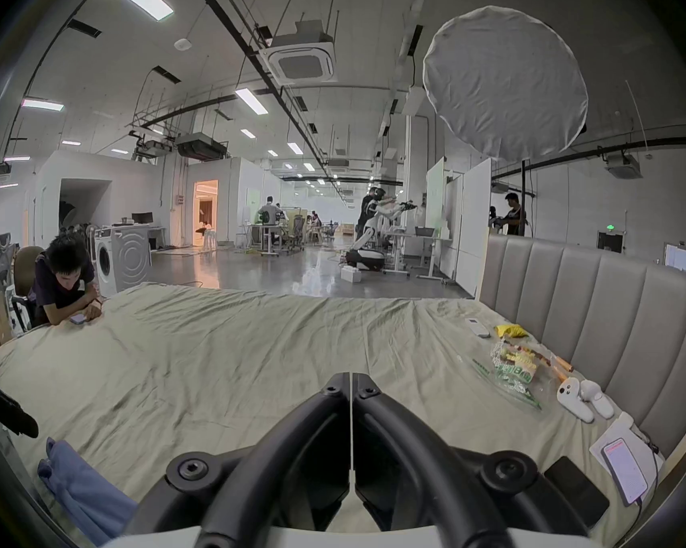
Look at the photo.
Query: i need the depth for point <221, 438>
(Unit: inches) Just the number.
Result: 10.8
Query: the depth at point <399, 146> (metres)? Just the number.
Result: 6.490
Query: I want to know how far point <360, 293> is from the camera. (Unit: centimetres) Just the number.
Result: 281.9
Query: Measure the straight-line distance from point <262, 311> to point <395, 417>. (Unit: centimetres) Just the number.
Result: 83.8
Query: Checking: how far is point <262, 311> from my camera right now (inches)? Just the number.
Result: 32.7
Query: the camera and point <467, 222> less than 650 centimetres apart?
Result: yep
